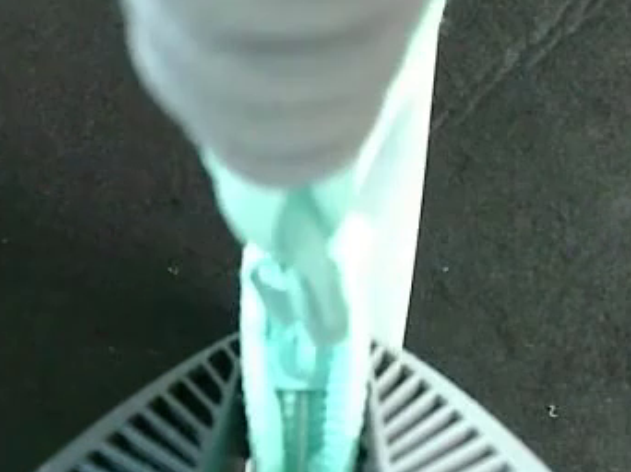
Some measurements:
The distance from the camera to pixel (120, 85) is 0.340 meters.
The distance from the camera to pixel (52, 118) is 0.337 meters.
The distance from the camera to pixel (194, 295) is 0.325 meters.
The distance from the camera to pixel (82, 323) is 0.323 meters.
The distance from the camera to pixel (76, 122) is 0.337 meters.
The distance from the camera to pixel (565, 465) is 0.319 meters.
